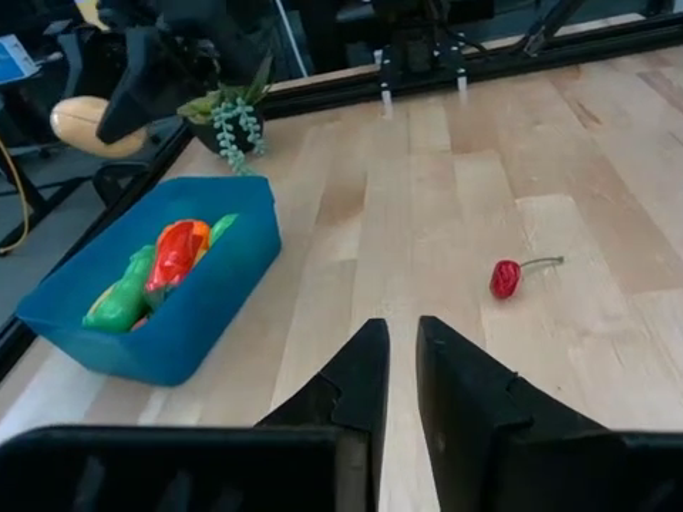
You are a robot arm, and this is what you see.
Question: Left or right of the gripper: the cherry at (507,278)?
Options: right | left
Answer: right

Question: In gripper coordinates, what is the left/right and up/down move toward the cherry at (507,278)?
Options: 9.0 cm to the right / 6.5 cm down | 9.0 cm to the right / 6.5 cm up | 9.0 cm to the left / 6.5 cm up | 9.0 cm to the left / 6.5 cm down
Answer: 9.0 cm to the right / 6.5 cm down

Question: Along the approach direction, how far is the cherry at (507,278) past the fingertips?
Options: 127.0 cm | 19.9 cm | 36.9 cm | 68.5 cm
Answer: 19.9 cm

